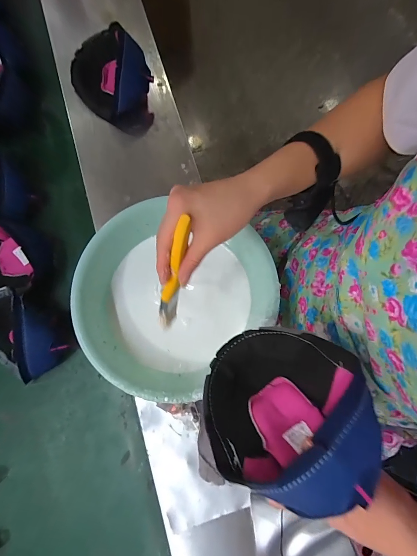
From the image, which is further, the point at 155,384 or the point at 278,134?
the point at 278,134

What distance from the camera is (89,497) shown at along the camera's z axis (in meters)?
0.49

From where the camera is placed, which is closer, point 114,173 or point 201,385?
point 201,385

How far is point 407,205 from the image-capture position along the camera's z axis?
0.21m

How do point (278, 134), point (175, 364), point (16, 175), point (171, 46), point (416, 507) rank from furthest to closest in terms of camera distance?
point (278, 134) > point (171, 46) > point (16, 175) > point (175, 364) > point (416, 507)

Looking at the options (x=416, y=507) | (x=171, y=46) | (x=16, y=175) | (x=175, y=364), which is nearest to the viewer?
(x=416, y=507)

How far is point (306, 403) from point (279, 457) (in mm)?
58

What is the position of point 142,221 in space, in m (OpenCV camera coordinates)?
(-0.114, -0.098, 0.477)

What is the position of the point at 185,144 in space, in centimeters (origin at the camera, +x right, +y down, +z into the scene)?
(-5.0, -29.0, 60.6)

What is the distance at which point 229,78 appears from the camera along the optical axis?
4.330 ft

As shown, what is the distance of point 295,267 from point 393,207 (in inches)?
9.94

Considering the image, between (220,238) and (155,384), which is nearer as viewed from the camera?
(220,238)

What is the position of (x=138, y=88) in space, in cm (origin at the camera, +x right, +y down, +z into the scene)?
(-14.6, -39.5, 58.1)

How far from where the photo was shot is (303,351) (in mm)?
311

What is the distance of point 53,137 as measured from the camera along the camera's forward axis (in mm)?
622

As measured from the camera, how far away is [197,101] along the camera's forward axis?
4.563ft

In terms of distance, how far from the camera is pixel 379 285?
24.1cm

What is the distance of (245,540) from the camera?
0.47m

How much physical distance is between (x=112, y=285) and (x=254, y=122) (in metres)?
1.33

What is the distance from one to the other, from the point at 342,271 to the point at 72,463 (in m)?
0.56

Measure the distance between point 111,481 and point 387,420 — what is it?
46.8 centimetres

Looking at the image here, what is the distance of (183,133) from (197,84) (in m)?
0.96

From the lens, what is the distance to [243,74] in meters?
1.31
